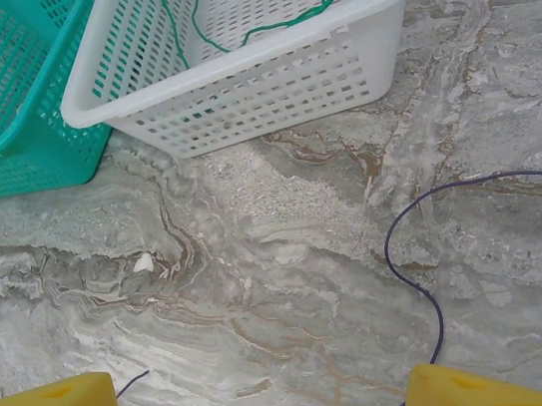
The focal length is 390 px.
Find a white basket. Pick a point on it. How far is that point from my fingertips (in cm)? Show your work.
Where the fingertips would meet: at (260, 387), depth ≈ 9.3 cm
White basket: at (319, 67), depth ≈ 24.4 cm
Forward = object depth - fingertip depth = 24.4 - 9.3 = 15.1 cm
Right of the fingertips ≈ 3.9 cm
Down from the fingertips ≈ -14.4 cm
Total distance = √(forward² + right² + down²) = √(15.1² + 3.9² + (-14.4)²) = 21.2 cm
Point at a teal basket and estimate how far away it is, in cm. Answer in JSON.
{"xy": [5, 142], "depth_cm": 31.1}
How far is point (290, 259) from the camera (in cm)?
27.0
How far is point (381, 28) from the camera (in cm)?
22.0
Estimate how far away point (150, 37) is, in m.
0.378
